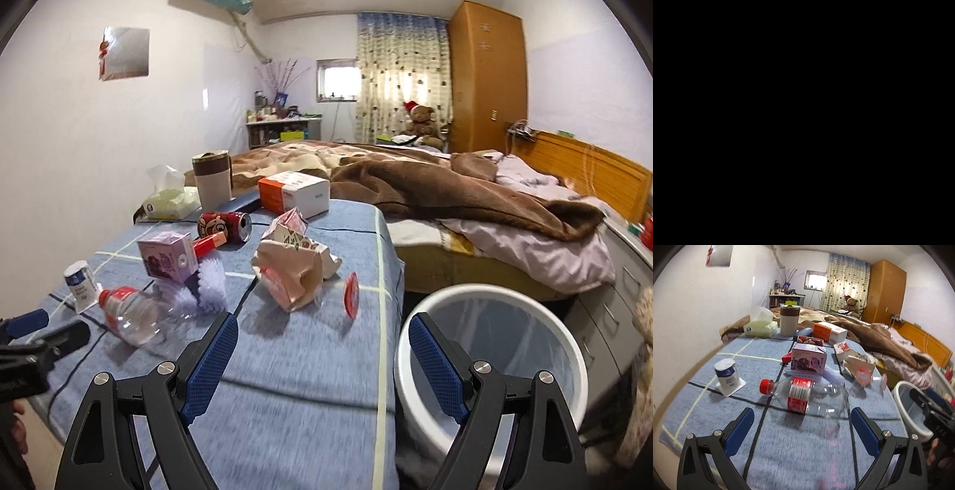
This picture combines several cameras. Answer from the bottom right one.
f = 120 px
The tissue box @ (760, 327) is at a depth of 17 inches.
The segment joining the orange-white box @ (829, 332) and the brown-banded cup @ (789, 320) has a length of 7 inches.
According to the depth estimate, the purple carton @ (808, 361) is 9 inches from the camera.
